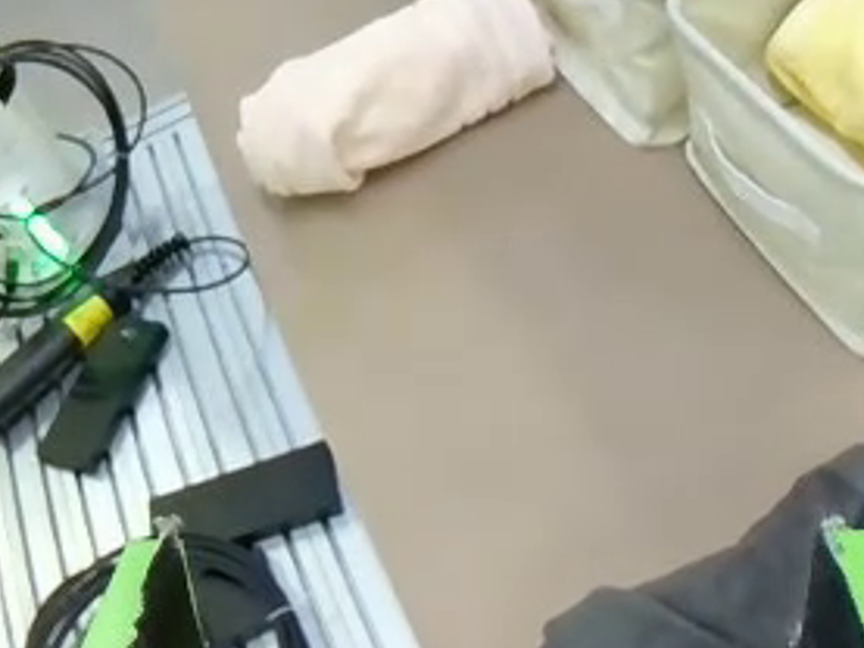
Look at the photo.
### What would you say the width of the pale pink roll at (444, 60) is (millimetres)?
~94 millimetres

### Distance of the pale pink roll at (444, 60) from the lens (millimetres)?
~779 millimetres

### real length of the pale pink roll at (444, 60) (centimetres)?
~23.2 centimetres

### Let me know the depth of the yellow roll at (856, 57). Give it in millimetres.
~671 millimetres

